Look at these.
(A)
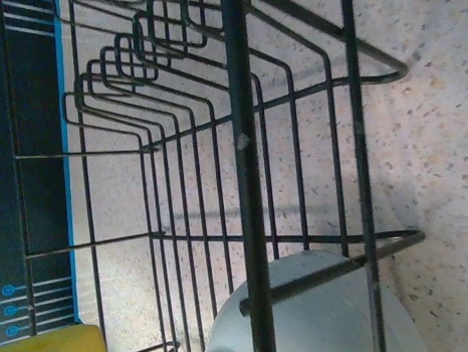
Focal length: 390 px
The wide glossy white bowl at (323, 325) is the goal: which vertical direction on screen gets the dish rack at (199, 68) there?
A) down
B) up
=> A
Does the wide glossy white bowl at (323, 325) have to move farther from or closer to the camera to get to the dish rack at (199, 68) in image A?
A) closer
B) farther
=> B
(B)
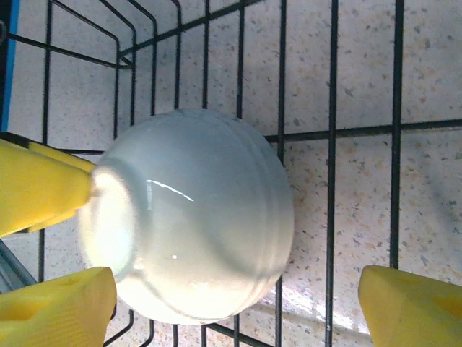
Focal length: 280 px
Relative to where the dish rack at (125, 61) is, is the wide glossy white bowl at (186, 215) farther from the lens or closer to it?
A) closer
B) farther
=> A
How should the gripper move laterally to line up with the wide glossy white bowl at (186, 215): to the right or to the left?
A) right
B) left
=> B
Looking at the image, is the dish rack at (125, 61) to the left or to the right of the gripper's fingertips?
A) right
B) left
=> B
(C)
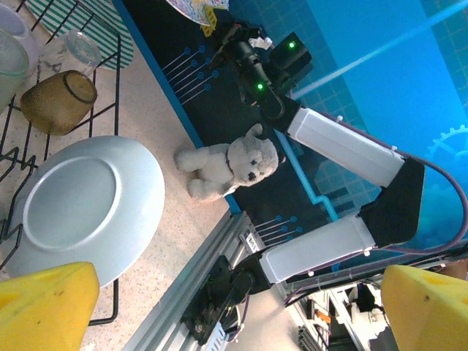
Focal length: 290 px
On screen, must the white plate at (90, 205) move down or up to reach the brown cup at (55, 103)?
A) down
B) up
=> B
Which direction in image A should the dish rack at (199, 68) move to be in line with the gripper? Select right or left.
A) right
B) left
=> A
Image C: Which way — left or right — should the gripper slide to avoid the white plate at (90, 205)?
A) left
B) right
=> B
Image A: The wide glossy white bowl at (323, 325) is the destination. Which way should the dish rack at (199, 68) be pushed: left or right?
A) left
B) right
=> B
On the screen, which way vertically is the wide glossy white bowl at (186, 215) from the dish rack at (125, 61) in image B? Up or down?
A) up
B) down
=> B
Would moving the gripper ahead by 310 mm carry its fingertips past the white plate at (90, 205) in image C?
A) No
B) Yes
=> B
